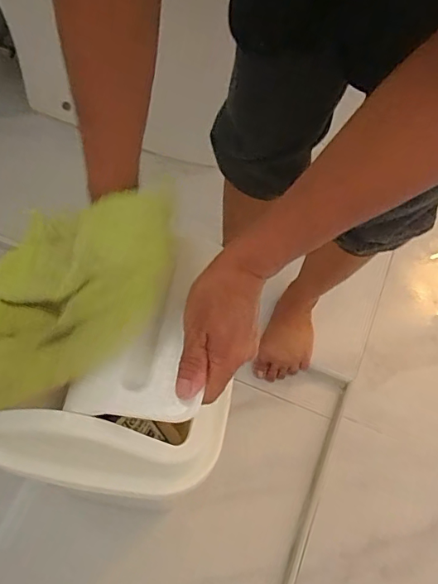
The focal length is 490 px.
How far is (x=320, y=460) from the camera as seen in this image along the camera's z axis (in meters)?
0.823

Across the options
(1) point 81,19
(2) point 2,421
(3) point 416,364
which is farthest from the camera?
(3) point 416,364

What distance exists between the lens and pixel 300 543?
0.740 meters

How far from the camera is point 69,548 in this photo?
76.7cm

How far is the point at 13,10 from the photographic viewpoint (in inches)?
36.56

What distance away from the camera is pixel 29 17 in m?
0.952

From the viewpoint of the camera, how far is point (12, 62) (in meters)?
1.097

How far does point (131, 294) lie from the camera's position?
1.274 ft

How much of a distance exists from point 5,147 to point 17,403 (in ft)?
2.955

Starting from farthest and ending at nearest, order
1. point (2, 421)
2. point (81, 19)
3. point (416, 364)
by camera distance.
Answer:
point (416, 364) → point (2, 421) → point (81, 19)

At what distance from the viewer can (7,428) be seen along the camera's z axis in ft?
1.323

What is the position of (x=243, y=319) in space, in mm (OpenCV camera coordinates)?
(16, 22, 349)

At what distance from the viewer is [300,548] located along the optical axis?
2.413 feet

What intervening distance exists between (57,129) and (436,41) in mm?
1095

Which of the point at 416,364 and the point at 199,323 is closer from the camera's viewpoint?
the point at 199,323

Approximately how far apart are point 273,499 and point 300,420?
5.64 inches

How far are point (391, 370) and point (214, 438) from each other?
1.770 ft

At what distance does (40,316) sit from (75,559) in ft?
1.796

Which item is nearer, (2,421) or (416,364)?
(2,421)

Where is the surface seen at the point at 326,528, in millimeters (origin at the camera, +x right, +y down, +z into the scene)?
(165, 373, 752)

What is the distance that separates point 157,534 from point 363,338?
0.505 metres

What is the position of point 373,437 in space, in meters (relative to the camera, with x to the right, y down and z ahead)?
(0.255, 0.251, 0.832)
